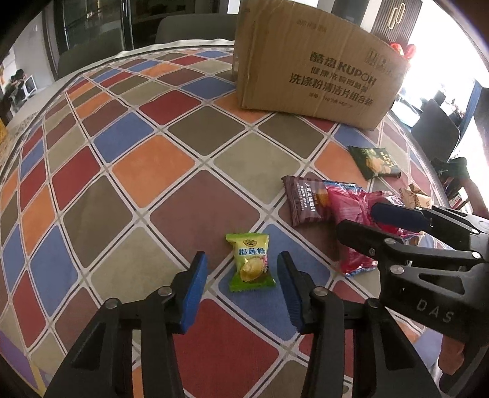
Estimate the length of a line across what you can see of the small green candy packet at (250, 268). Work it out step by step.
Physical size ≈ 4.0 cm
Opposite edges: (249, 232), (252, 289)
Size in the image = √((252 − 249)² + (289 − 232)²) = 57 px
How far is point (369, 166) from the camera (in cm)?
19.0
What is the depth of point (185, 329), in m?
0.063
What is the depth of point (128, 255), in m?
0.121
